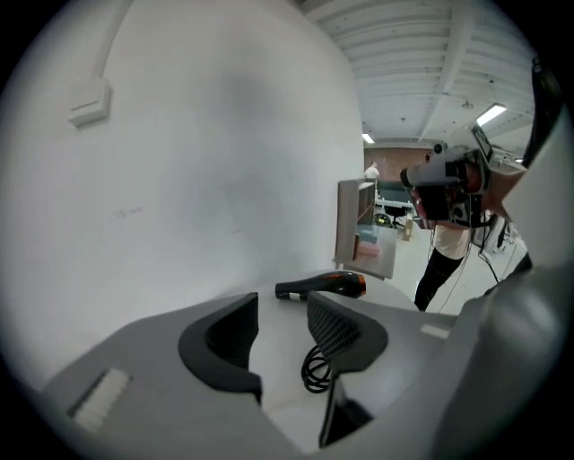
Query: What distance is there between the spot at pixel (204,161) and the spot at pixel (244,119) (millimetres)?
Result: roughly 190 mm
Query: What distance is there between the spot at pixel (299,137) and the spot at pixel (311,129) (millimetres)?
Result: roughly 132 mm
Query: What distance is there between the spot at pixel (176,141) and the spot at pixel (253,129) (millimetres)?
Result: roughly 239 mm
